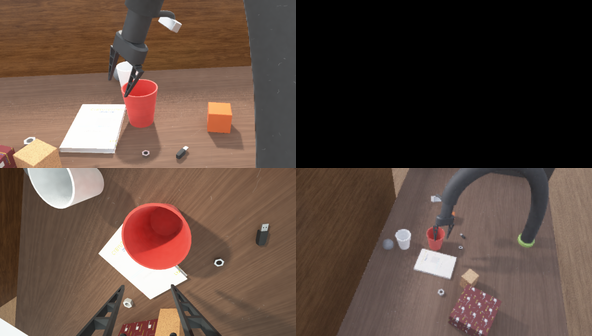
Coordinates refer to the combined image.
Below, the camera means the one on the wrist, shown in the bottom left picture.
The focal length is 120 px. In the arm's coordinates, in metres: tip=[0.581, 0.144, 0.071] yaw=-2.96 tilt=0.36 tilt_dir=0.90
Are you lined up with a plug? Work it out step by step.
Plug: at (262, 234)
Spot straight below the gripper: (161, 248)
Error right in the image ≈ 0.165 m
Error up in the image ≈ 0.052 m
Image right, in the arm's axes = (cos(yaw), sin(yaw)) = (cos(-2.96), sin(-2.96)) = (-0.984, -0.181)
Image up, in the arm's axes = (-sin(yaw), cos(yaw)) = (0.181, -0.984)
Move = error right · image right + error up · image up = 0.165 · (-0.984, -0.181) + 0.052 · (0.181, -0.984) = (-0.153, -0.081) m
Target = tip + move = (0.581, 0.144) + (-0.153, -0.081) = (0.428, 0.063) m
Distance to move = √((-0.153)² + (-0.081)²) = 0.173 m
Lined up (within 0.02 m)? 0.173 ≥ 0.02, so no
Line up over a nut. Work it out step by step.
Nut: at (219, 263)
Spot straight below the gripper: (161, 248)
Error right in the image ≈ 0.120 m
Error up in the image ≈ -0.018 m
Image right, in the arm's axes = (cos(yaw), sin(yaw)) = (cos(-2.96), sin(-2.96)) = (-0.984, -0.181)
Image up, in the arm's axes = (-sin(yaw), cos(yaw)) = (0.181, -0.984)
Move = error right · image right + error up · image up = 0.120 · (-0.984, -0.181) + (-0.018) · (0.181, -0.984) = (-0.121, -0.004) m
Target = tip + move = (0.581, 0.144) + (-0.121, -0.004) = (0.460, 0.140) m
Distance to move = √((-0.121)² + (-0.004)²) = 0.121 m
Lined up to begin with (within 0.02 m)? 0.121 ≥ 0.02, so no
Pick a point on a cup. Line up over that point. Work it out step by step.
Cup: at (156, 236)
Spot straight below the gripper: (161, 248)
Error right in the image ≈ -0.010 m
Error up in the image ≈ 0.034 m
Image right, in the arm's axes = (cos(yaw), sin(yaw)) = (cos(-2.96), sin(-2.96)) = (-0.984, -0.181)
Image up, in the arm's axes = (-sin(yaw), cos(yaw)) = (0.181, -0.984)
Move = error right · image right + error up · image up = -0.010 · (-0.984, -0.181) + 0.034 · (0.181, -0.984) = (0.016, -0.032) m
Target = tip + move = (0.581, 0.144) + (0.016, -0.032) = (0.597, 0.112) m
Distance to move = √(0.016² + (-0.032)²) = 0.036 m
Lined up to begin with (within 0.02 m)? 0.036 ≥ 0.02, so no
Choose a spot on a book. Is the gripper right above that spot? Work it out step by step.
Book: at (139, 273)
Spot straight below the gripper: (161, 248)
Error right in the image ≈ -0.052 m
Error up in the image ≈ -0.069 m
Image right, in the arm's axes = (cos(yaw), sin(yaw)) = (cos(-2.96), sin(-2.96)) = (-0.984, -0.181)
Image up, in the arm's axes = (-sin(yaw), cos(yaw)) = (0.181, -0.984)
Move = error right · image right + error up · image up = -0.052 · (-0.984, -0.181) + (-0.069) · (0.181, -0.984) = (0.039, 0.077) m
Target = tip + move = (0.581, 0.144) + (0.039, 0.077) = (0.620, 0.221) m
Distance to move = √(0.039² + 0.077²) = 0.086 m
Lined up (within 0.02 m)? 0.086 ≥ 0.02, so no
